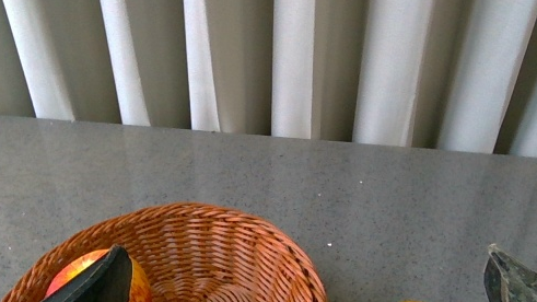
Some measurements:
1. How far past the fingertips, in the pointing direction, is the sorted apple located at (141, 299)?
6.0 inches
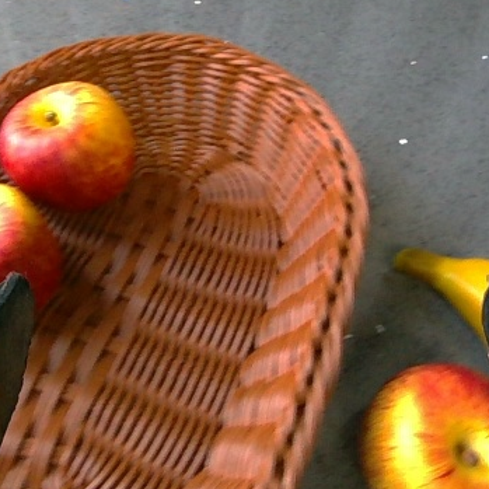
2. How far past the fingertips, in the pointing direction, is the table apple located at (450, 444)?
2.4 inches
